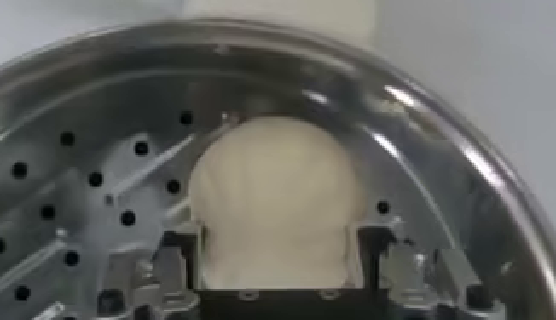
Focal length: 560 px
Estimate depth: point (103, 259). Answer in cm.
25.8 cm

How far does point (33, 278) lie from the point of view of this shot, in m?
0.250 m

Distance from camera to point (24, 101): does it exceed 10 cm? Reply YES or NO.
YES

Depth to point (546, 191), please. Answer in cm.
47.6 cm

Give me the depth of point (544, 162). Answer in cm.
47.6 cm

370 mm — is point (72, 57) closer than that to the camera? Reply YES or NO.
YES

